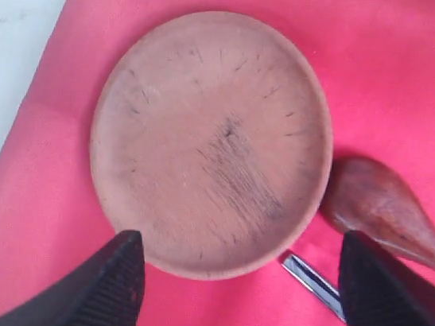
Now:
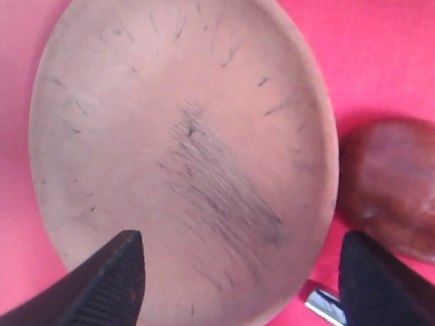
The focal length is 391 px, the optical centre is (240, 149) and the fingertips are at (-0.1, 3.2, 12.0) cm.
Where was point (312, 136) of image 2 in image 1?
[315, 155]
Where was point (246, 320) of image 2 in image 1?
[243, 265]
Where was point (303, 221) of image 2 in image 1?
[296, 207]
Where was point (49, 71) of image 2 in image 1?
[129, 63]
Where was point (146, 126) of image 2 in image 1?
[195, 121]
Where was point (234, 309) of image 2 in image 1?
[234, 259]
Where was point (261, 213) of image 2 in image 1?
[267, 198]
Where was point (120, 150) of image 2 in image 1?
[168, 133]
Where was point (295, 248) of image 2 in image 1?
[286, 224]
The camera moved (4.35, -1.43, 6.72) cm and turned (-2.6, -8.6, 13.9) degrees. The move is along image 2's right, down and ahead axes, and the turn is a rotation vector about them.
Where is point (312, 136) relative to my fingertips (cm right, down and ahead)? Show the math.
Match in image 1: (315, 155)
Lens distortion: small
With the camera's turn undone = (315, 155) rotated by (2.6, 8.6, -13.9) degrees = (375, 111)
Parallax in x = 375 − 312 = 63 px
Pixels from centre = 375 − 240 = 135 px
Depth = (focal length × move right − pixels from centre × move ahead) / parallax = (391 × 4.35 − 135 × 6.72) / 63 = (1700.85 − 907.2) / 63 = 793.65 / 63 = 12.6 cm
Right of the camera = (x − centre x) × depth / focal length = (312 − 240) × 12.6 / 391 = 2.3 cm
Down from the camera = (y − centre y) × depth / focal length = (136 − 149) × 12.6 / 391 = -0.4 cm
From the fingertips = (right, down, depth) − fingertips = (2.3, -0.4, 12.6) − (-0.1, 3.2, 12.0) = (2.4, -3.6, 0.6) cm
Would closing now pinch that exact spot? no
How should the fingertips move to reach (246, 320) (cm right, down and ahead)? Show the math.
Match in image 1: (243, 265)
Lens distortion: small
With the camera's turn undone = (243, 265) rotated by (2.6, 8.6, -13.9) degrees = (327, 237)
Parallax in y = 237 − 320 = -83 px
Pixels from centre = 237 − 149 = 88 px
Depth = (focal length × move down − pixels from centre × move ahead) / parallax = (391 × (-1.43) − 88 × 6.72) / (-83) = (-559.13 − 591.36) / (-83) = -1150.49 / (-83) = 13.9 cm
Right of the camera = (x − centre x) × depth / focal length = (246 − 240) × 13.9 / 391 = 0.2 cm
Down from the camera = (y − centre y) × depth / focal length = (320 − 149) × 13.9 / 391 = 6.1 cm
From the fingertips = (right, down, depth) − fingertips = (0.2, 6.1, 13.9) − (-0.1, 3.2, 12.0) = (0.3, 2.9, 1.9) cm
Would closing now pinch that exact spot? no
